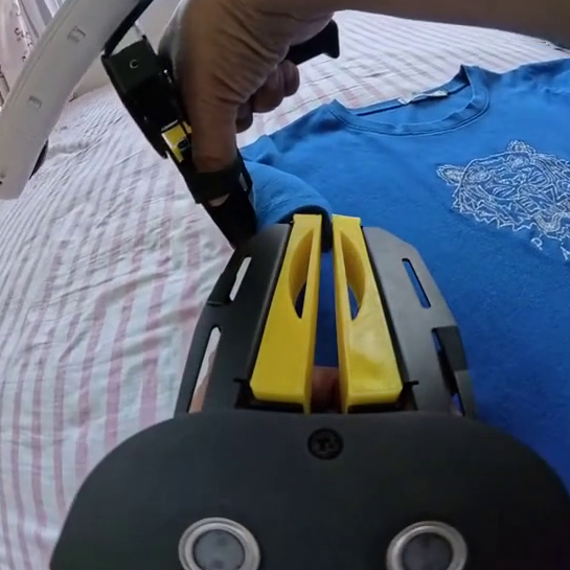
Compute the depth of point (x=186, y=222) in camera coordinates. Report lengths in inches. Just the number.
14.3
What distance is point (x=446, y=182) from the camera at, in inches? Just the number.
10.1
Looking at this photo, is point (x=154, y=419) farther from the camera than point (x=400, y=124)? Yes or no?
no
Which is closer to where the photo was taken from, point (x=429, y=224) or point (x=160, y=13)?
point (x=429, y=224)
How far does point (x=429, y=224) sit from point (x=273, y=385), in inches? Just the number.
8.9
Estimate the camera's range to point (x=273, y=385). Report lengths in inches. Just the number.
2.8
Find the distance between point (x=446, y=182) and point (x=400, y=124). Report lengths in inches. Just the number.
5.4
